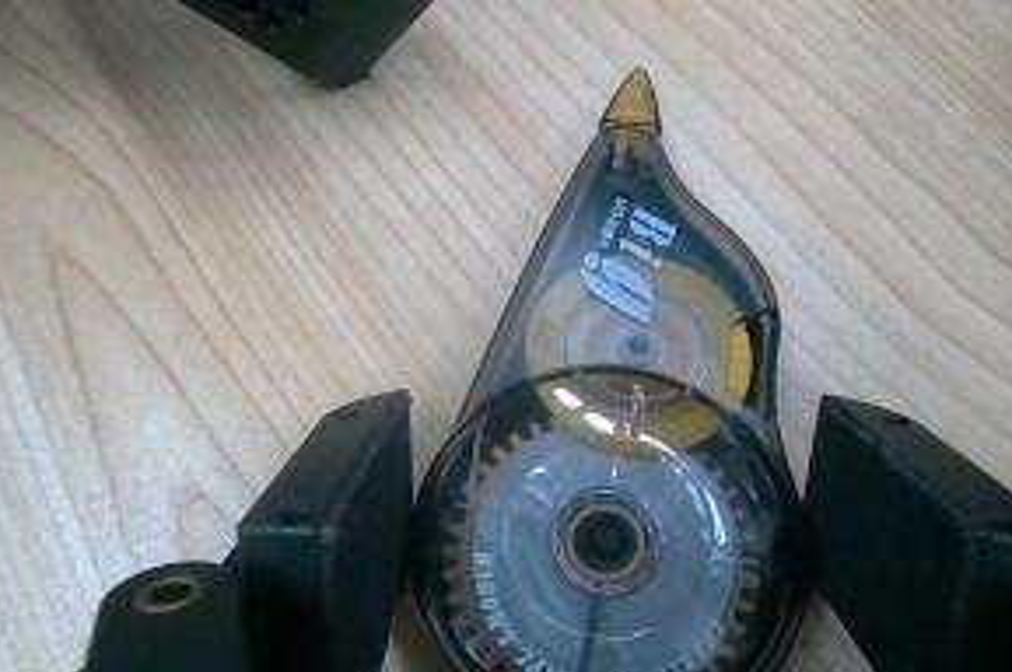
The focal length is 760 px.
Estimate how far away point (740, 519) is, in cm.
8.1
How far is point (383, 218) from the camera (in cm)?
12.7
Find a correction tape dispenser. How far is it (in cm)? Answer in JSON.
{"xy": [618, 509], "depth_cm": 8.2}
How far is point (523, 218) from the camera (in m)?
0.13
